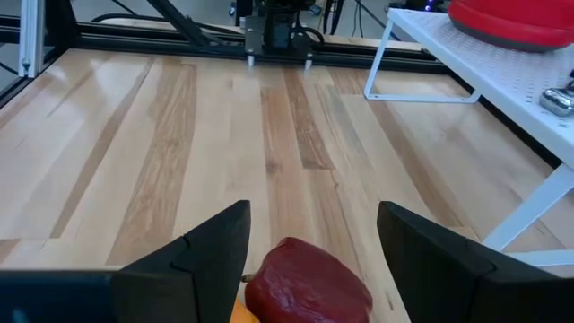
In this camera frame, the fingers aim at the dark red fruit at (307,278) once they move down.
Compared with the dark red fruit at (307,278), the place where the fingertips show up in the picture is higher.
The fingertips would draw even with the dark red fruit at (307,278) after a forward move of 2.1 inches.
